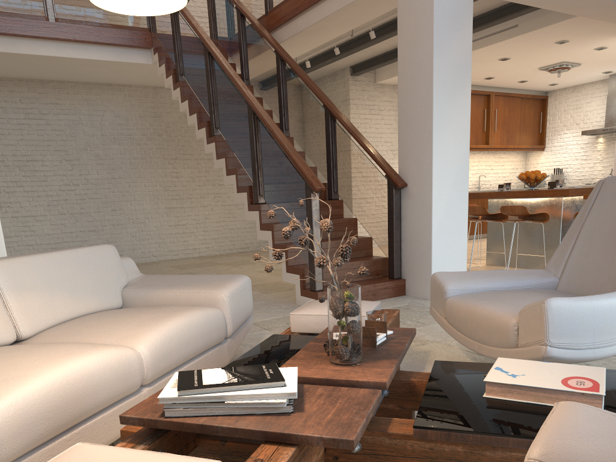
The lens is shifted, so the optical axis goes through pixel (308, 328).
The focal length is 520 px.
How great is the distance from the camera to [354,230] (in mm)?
5524

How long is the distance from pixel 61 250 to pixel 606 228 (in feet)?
9.34

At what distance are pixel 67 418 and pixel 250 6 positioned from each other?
7.12 metres

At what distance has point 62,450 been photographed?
6.10ft

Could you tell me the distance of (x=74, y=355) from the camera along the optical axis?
1975 mm

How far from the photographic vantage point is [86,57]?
6.88m

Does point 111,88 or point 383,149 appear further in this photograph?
point 383,149

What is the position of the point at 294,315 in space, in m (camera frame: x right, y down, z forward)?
(-0.07, -0.07, 2.65)

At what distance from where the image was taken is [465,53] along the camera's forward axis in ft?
14.6

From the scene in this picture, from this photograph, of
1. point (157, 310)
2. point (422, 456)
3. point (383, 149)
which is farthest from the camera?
point (383, 149)

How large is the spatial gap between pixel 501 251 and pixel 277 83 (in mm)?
3418

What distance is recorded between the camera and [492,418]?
1.47 metres

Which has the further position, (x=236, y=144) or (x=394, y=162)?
(x=394, y=162)

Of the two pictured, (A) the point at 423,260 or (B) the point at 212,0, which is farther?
(B) the point at 212,0

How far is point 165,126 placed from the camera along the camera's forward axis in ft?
29.1

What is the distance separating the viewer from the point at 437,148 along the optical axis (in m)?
4.49

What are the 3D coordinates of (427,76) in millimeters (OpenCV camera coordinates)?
(996, -2108, 4375)

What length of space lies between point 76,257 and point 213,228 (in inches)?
273

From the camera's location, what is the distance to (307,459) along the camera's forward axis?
1.43m

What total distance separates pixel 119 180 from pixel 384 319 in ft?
25.3

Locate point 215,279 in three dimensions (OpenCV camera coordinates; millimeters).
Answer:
(-564, -300, 3185)

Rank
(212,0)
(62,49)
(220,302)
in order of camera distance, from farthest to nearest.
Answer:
1. (212,0)
2. (62,49)
3. (220,302)

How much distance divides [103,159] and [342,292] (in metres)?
7.98
